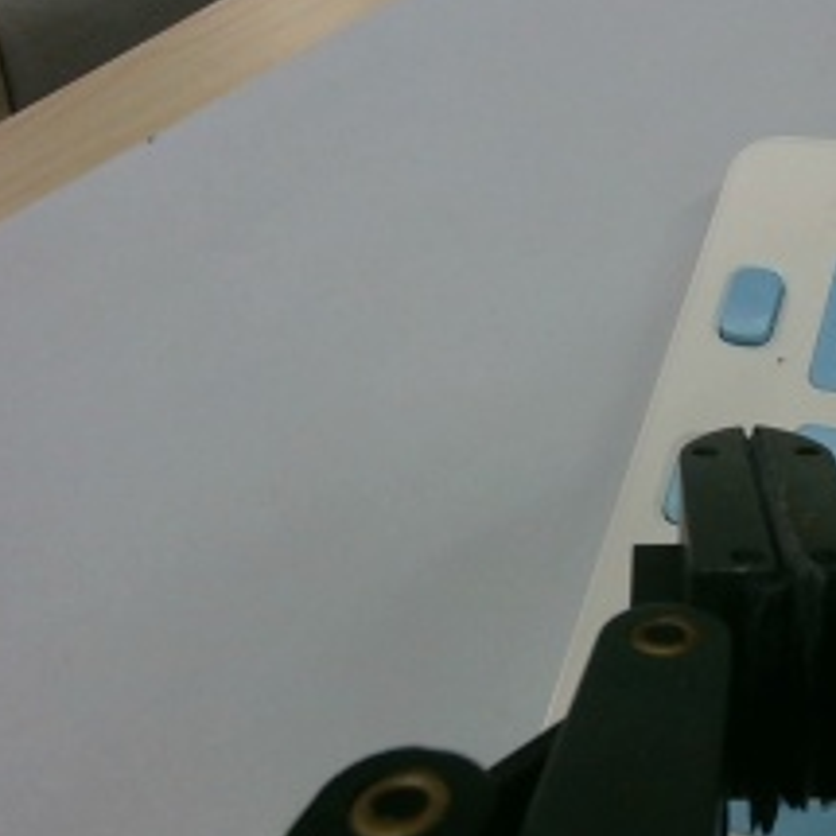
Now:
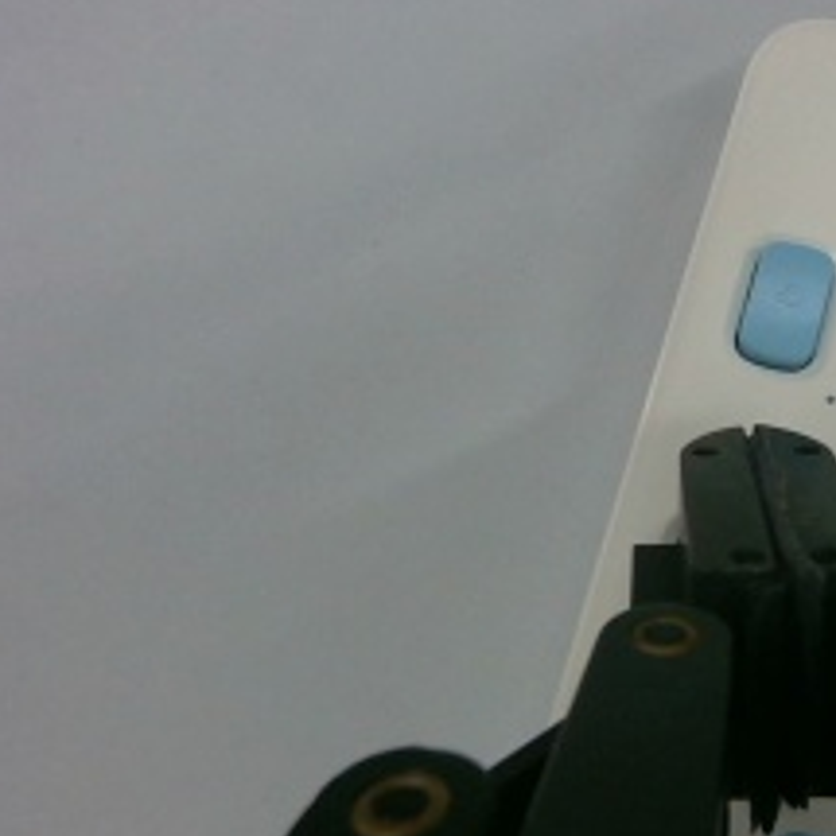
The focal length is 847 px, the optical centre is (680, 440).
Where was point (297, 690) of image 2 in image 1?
[430, 600]
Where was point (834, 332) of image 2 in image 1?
[783, 319]
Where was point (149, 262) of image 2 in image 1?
[343, 332]
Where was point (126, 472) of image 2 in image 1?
[322, 464]
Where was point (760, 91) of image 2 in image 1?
[736, 181]
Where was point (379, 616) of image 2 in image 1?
[487, 549]
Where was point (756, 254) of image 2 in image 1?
[732, 276]
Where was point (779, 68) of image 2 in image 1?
[749, 166]
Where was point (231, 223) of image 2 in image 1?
[396, 304]
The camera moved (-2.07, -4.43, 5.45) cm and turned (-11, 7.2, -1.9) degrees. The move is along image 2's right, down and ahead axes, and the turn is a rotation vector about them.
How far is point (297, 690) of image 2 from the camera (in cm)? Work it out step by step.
Same point in image 1: (430, 600)
Lens distortion: small
Without the rotation = (430, 600) rotated by (11, -7.2, 1.9) degrees = (312, 429)
Disparity in y = 429 - 690 = -261 px
Pixels from centre = 429 - 440 = -11 px
Depth = (focal length · move down - pixels from centre · move ahead) / disparity = (847 · (-4.43) - (-11) · 5.45) / (-261) = (-3752.21 - (-59.95)) / (-261) = -3692.26 / (-261) = 14.1 cm
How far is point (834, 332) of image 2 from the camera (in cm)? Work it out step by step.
Same point in image 1: (783, 319)
Lens distortion: small
Without the rotation = (783, 319) rotated by (11, -7.2, 1.9) degrees = (685, 150)
Disparity in y = 150 - 332 = -182 px
Pixels from centre = 150 - 440 = -290 px
Depth = (focal length · move down - pixels from centre · move ahead) / disparity = (847 · (-4.43) - (-290) · 5.45) / (-182) = (-3752.21 - (-1580.5)) / (-182) = -2171.71 / (-182) = 11.9 cm
